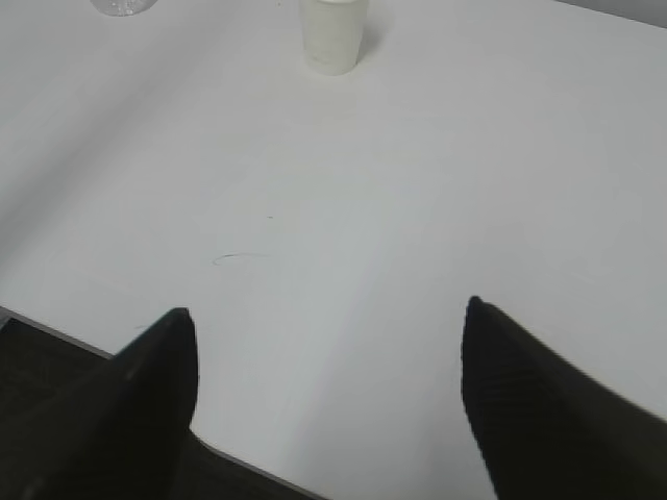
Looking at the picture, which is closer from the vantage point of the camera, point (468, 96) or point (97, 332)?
point (97, 332)

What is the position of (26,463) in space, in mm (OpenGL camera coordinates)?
(-39, -29, -64)

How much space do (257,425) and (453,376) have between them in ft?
0.422

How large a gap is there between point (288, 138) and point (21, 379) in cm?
101.8

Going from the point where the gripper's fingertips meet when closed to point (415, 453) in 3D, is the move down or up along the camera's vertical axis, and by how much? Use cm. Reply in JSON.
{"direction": "down", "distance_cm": 10.7}

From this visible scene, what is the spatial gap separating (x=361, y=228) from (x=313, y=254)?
45mm

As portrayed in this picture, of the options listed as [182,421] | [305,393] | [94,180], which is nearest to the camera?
[182,421]

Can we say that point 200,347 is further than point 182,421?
Yes

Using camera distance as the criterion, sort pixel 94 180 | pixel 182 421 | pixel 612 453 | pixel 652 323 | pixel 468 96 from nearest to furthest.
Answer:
pixel 612 453, pixel 182 421, pixel 652 323, pixel 94 180, pixel 468 96

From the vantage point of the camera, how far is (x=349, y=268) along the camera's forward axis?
0.380 metres

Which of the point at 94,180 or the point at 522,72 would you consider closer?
the point at 94,180

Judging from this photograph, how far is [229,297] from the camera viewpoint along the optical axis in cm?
36.1

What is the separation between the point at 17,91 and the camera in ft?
1.547

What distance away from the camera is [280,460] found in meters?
0.301

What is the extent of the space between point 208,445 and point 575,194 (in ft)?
1.126

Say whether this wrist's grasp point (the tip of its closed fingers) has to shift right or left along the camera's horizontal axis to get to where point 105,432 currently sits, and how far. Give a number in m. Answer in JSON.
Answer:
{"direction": "left", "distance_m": 0.032}

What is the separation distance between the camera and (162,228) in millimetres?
392

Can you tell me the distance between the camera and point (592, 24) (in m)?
0.584

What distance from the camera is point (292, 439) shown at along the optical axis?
308mm

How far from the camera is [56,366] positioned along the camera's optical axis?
115.1 cm

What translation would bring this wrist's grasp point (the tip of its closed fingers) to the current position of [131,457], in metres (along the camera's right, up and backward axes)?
(-0.032, -0.012, 0.037)

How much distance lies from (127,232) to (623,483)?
0.381 metres

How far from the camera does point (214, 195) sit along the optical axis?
1.356ft

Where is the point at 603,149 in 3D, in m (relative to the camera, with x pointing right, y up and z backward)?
(0.242, 0.074, -0.466)

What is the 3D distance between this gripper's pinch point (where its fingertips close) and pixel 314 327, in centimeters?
23.3

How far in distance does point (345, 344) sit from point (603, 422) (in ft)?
0.912

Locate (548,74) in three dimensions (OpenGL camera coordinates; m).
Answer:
(0.218, 0.160, -0.527)
